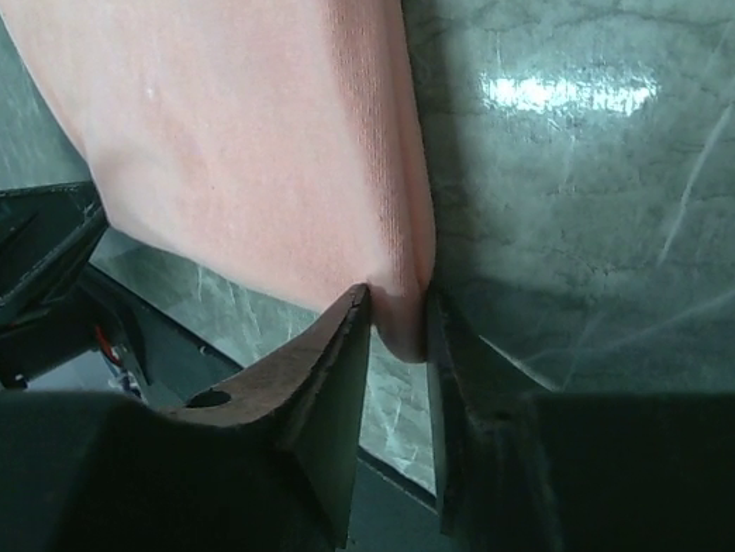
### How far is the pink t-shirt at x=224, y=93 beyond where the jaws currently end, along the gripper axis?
About 5.3 cm along the axis.

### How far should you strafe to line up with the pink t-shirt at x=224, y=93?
Roughly 5.1 cm left for the pink t-shirt at x=224, y=93.

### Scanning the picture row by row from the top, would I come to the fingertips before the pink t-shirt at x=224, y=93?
No.

